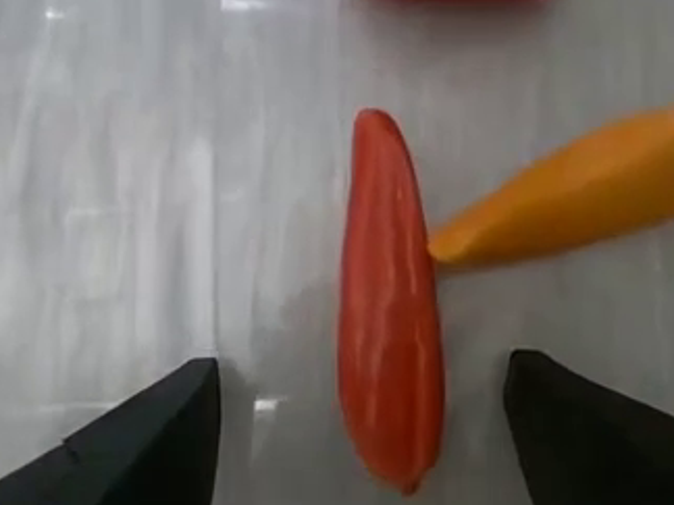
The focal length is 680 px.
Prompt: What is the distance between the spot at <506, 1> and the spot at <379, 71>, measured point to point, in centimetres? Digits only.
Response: 2.5

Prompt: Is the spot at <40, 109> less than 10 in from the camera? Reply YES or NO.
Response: YES

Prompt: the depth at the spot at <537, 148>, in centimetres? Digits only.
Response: 11.2

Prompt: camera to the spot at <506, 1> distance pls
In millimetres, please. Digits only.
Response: 116

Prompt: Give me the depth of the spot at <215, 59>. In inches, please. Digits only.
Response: 4.5

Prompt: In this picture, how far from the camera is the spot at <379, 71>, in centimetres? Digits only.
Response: 11.4

